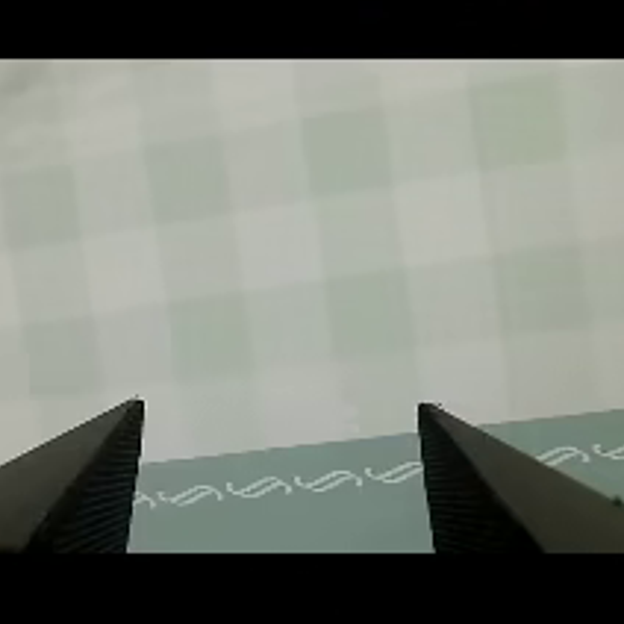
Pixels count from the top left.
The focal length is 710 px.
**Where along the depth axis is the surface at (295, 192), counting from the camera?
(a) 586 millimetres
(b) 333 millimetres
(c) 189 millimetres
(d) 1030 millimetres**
b

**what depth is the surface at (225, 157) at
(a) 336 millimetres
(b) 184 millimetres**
a

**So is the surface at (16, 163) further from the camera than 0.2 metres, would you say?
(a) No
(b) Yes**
b

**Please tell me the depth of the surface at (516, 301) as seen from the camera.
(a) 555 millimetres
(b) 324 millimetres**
b

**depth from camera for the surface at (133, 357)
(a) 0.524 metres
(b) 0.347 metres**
b

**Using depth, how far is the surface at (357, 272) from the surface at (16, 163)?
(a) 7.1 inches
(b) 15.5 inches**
a

